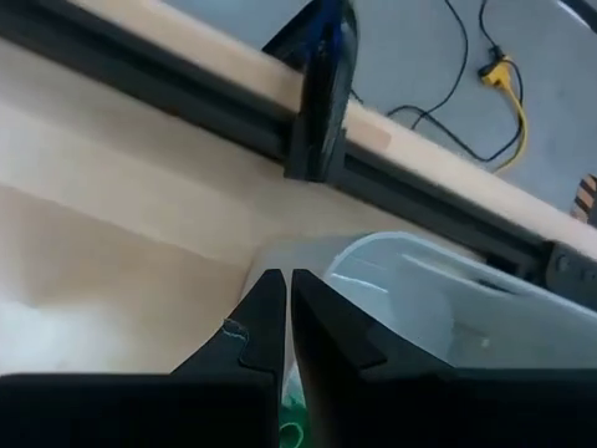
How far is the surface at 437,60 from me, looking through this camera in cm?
Approx. 125.6 cm.
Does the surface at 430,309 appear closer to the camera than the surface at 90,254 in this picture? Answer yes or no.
No.
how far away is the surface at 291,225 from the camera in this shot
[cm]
Approx. 19.7 cm.
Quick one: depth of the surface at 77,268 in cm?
Approx. 16.1 cm.
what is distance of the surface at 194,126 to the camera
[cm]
Approx. 17.6 cm.
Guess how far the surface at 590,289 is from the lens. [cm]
Approx. 24.2 cm.
